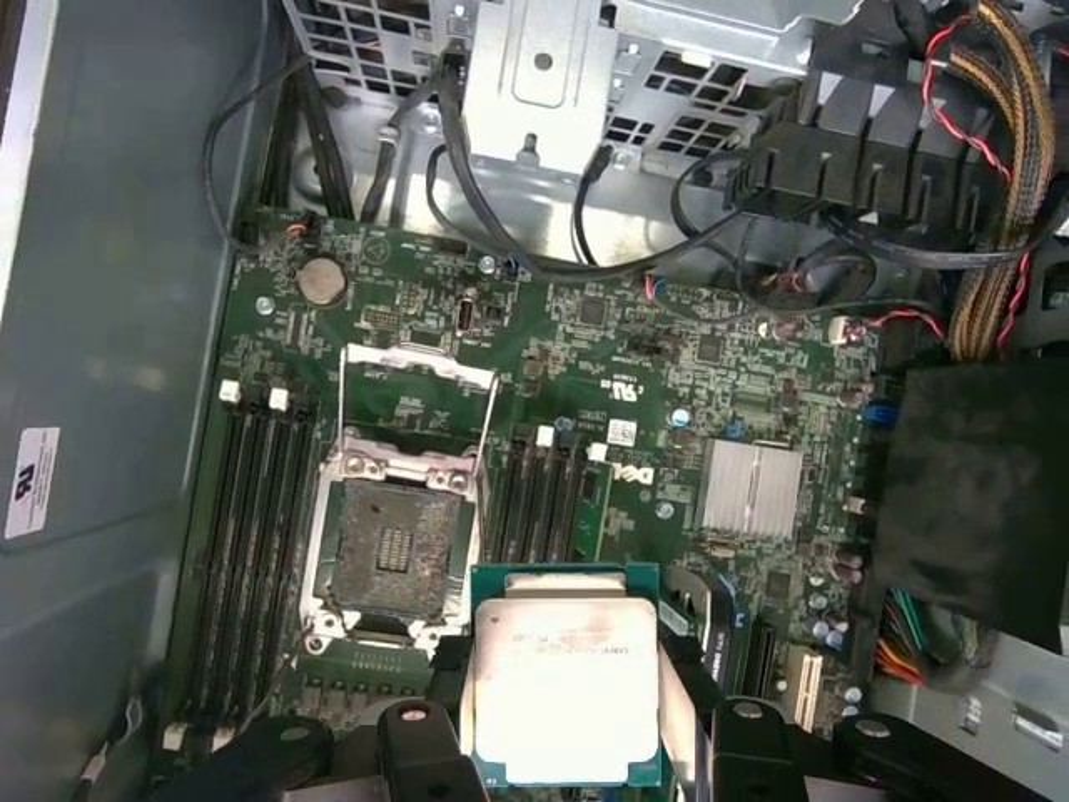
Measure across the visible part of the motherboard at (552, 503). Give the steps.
Real span ≈ 30.5 cm
Edges: (195, 490), (849, 514)
Apparent span = √((849 - 195)² + (514 - 490)²) = 654 px
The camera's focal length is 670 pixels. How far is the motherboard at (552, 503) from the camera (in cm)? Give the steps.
Distance = focal length × real span / apparent span = 670 × 30.5 / 654 = 31.2 cm
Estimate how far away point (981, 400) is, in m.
0.251
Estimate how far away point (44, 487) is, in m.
0.187
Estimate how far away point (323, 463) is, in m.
0.292
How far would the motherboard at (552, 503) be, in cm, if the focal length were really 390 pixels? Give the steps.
Distance = focal length × real span / apparent span = 390 × 30.5 / 654 = 18.2 cm
